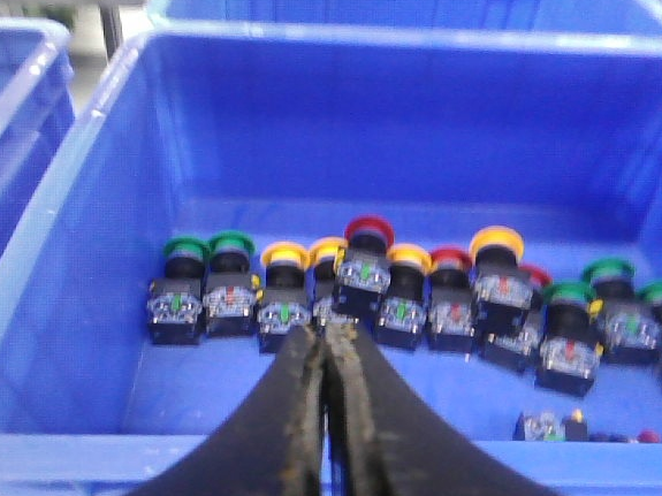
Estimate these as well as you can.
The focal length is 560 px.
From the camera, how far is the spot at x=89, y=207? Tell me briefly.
I'd estimate 294 millimetres.
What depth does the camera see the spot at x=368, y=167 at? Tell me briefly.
Close to 487 millimetres.
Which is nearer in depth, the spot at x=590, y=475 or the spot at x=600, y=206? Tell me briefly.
Should be the spot at x=590, y=475.
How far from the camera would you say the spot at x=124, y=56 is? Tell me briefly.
About 365 millimetres from the camera.
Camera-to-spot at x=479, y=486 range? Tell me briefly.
Approximately 61 millimetres.
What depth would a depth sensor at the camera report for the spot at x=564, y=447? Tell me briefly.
Depth: 198 millimetres.
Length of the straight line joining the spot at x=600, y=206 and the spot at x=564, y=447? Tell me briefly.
Close to 382 millimetres.
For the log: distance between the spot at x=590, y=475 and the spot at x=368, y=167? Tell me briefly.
They're about 334 millimetres apart.
